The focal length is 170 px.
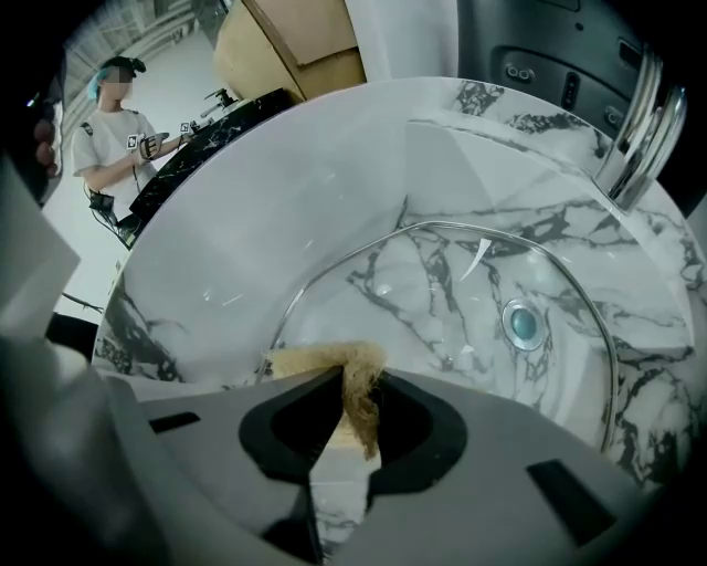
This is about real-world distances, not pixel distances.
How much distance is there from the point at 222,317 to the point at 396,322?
0.506 feet

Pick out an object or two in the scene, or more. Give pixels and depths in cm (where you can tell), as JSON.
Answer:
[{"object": "glass pot lid", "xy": [442, 300]}, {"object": "marble sink", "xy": [255, 222], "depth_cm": 8.9}, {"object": "chrome faucet", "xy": [640, 116]}]

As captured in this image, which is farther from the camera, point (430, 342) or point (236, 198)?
point (430, 342)

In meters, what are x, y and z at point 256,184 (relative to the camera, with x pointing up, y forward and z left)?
(0.055, 0.076, 0.054)

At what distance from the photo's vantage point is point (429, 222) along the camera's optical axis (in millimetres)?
201

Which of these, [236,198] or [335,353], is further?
[335,353]

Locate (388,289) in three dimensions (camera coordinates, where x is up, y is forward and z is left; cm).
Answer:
(-0.6, 18.4, -3.7)

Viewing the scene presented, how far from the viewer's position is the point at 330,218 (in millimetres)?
132

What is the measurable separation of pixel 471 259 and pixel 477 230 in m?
0.039

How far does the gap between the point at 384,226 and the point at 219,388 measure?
10.72 inches

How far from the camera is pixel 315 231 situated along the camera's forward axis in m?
0.129

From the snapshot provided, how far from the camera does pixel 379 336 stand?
0.533 ft

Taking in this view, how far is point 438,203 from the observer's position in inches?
6.61

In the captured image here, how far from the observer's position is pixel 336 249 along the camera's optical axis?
0.533 ft

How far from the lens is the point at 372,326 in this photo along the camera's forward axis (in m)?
0.168

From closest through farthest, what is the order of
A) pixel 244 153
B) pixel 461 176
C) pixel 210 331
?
pixel 244 153, pixel 210 331, pixel 461 176

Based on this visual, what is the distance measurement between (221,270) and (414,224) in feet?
0.736

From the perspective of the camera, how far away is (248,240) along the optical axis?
9.2 cm
